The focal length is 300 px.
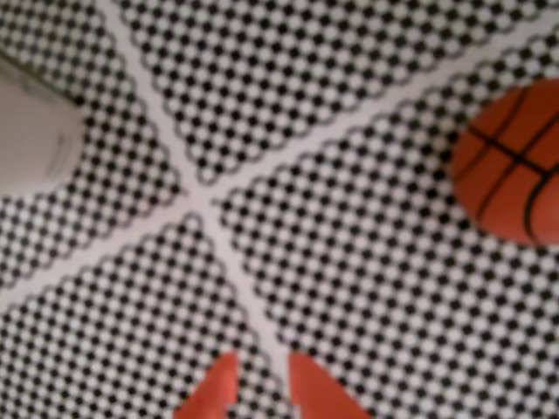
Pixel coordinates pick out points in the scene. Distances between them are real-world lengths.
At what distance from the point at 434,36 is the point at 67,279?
8.49 inches

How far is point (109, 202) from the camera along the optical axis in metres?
0.155

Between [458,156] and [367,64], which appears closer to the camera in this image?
[458,156]

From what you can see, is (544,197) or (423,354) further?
(423,354)

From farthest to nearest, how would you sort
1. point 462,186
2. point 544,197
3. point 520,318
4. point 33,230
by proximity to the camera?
point 33,230, point 520,318, point 462,186, point 544,197

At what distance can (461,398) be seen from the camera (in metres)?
0.143

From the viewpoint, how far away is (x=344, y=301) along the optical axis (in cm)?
14.5

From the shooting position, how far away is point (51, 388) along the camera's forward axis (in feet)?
0.549

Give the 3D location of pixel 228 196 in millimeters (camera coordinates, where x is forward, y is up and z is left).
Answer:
(148, 8, 24)

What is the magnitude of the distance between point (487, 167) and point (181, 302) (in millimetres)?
148

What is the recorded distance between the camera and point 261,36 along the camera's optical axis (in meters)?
0.144

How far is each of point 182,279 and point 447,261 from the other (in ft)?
0.430

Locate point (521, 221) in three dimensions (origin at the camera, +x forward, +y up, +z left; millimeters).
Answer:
(98, -2, -78)

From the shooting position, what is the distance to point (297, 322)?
147 mm

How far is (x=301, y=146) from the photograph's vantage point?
143mm

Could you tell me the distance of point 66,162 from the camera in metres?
0.149

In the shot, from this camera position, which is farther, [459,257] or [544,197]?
[459,257]

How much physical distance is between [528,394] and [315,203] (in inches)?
5.54

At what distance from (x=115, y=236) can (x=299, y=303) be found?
9.9cm

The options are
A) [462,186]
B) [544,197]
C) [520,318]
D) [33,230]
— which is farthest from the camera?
[33,230]

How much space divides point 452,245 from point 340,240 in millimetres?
56

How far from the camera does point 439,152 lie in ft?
0.455

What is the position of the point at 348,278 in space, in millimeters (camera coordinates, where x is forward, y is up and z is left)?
(145, -31, -34)
